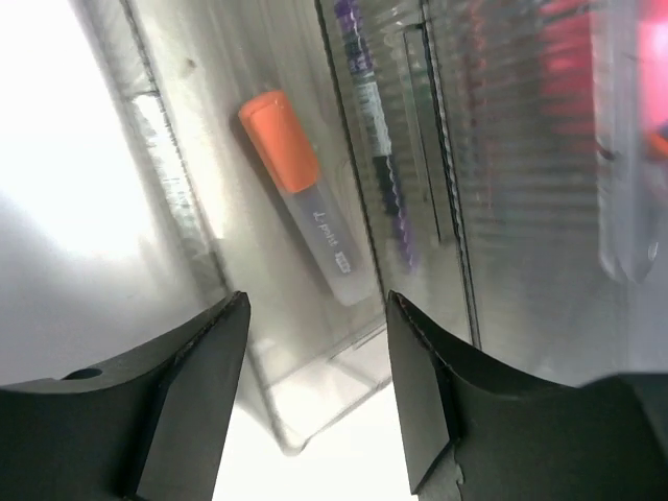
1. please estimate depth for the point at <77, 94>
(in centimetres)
~16.1 centimetres
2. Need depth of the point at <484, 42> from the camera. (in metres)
~0.106 metres
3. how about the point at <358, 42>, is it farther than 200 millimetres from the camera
No
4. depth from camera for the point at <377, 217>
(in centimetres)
~17.5 centimetres
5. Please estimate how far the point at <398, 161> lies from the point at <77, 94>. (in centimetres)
~13.0 centimetres
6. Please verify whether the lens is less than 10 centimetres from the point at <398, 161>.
No
